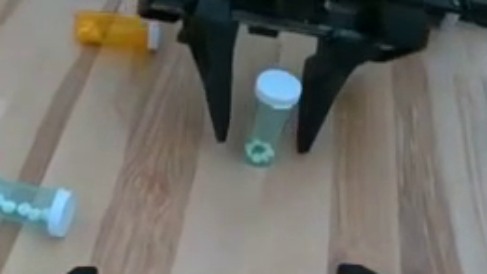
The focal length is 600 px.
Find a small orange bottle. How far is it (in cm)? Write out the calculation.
Position in the image: (107, 28)
Endpoints: (76, 25), (159, 35)
Apparent size = √((159 - 76)² + (35 - 25)²) = 84 px
Real size ≈ 6.2 cm
Distance = focal length × real size / apparent size = 600 × 6.2 / 84 = 44.3 cm
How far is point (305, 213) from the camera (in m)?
0.374
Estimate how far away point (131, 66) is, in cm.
44.5
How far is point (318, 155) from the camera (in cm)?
40.5
